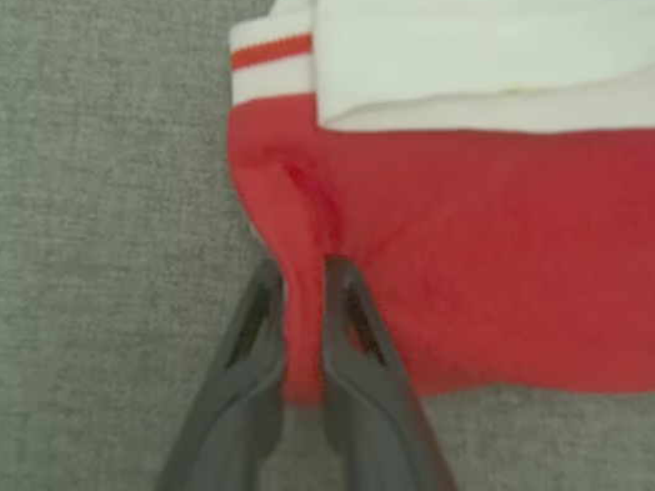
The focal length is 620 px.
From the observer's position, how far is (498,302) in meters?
0.097

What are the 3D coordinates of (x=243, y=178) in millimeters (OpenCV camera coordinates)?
(-14, -11, 100)

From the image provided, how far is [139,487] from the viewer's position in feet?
0.293

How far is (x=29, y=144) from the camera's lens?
0.099m

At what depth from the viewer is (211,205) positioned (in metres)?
0.099

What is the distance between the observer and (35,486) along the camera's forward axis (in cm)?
8.8

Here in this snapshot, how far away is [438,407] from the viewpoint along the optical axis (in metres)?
0.096

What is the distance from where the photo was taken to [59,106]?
0.333ft

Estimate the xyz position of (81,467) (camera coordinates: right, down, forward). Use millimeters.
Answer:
(-37, 33, 89)

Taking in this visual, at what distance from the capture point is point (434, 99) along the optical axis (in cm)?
10.2

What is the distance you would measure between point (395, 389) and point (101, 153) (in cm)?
6.3

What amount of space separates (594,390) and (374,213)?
44 mm

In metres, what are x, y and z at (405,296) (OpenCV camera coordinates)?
(0.012, 0.008, 0.096)

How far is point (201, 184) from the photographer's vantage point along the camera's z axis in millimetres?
100

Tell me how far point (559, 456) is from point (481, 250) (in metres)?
0.033

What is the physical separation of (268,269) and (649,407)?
64mm

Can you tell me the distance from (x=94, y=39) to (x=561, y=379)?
0.098 m

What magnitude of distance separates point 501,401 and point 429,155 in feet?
0.134
